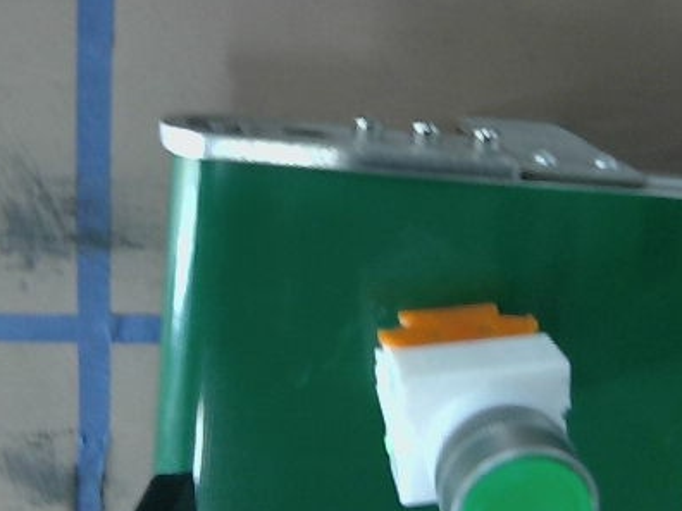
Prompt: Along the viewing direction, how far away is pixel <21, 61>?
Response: ~0.234 m

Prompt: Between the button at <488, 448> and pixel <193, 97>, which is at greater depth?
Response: pixel <193, 97>

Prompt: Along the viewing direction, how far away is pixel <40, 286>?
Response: ~0.258 m

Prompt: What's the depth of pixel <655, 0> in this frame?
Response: ~0.240 m

